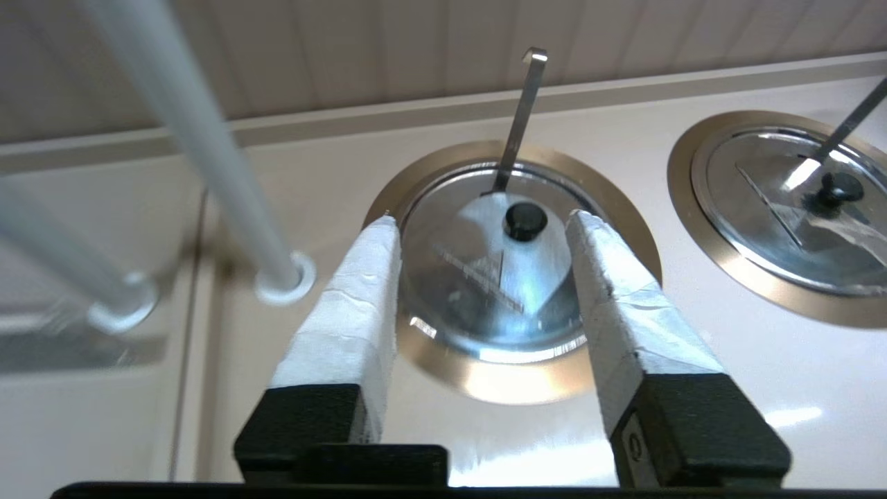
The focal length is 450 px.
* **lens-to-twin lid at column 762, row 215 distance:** 49.5 centimetres.
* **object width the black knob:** 4.4 centimetres.
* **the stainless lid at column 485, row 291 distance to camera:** 44.8 centimetres.
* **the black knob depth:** 46.6 centimetres.
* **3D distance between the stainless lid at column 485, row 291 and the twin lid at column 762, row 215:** 32.6 centimetres.
